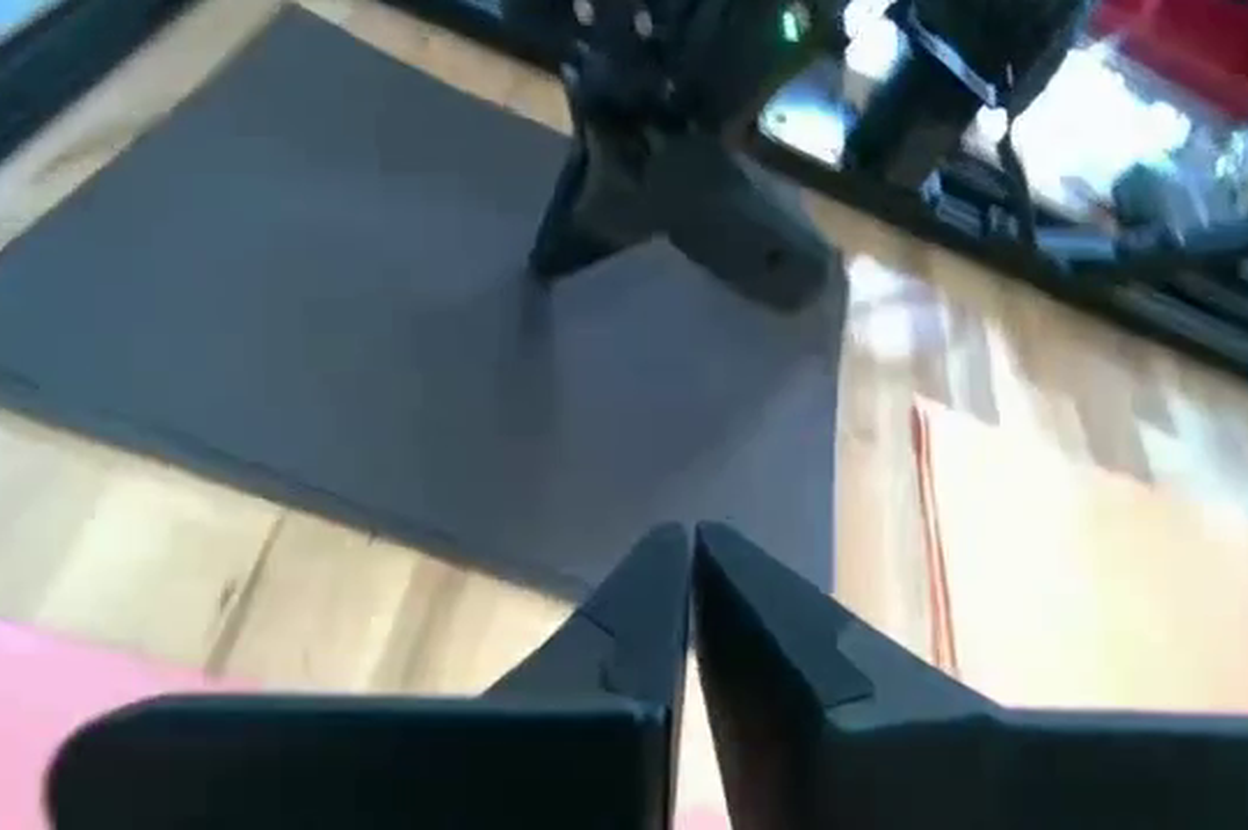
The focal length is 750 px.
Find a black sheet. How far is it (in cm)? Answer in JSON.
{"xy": [267, 311], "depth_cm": 25.6}
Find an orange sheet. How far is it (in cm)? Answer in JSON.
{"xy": [1121, 601], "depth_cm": 32.6}
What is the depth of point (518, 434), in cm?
26.7
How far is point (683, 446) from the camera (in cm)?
28.7
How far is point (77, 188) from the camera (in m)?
0.256
